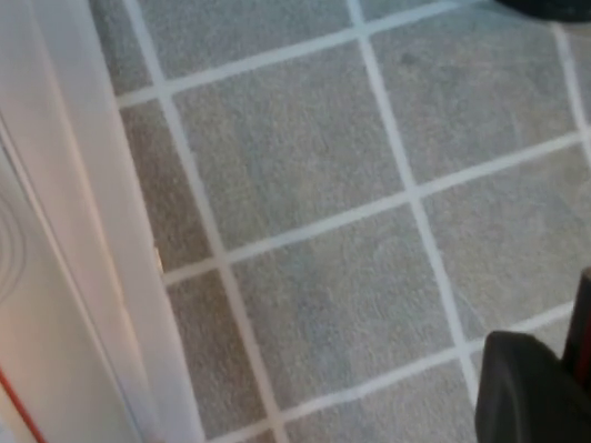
Camera distance of the tablecloth at column 309, row 301? Tell me briefly.
Around 154mm.
Camera distance of the point at column 291, row 214? Tell me briefly.
Around 153mm.
Camera distance of the point at column 117, row 283? Tell me briefly.
Around 141mm.
Camera distance of the point at column 513, row 301? Tell me briefly.
Around 165mm.
Camera distance of the point at column 342, row 56? Tell me briefly.
Around 156mm.
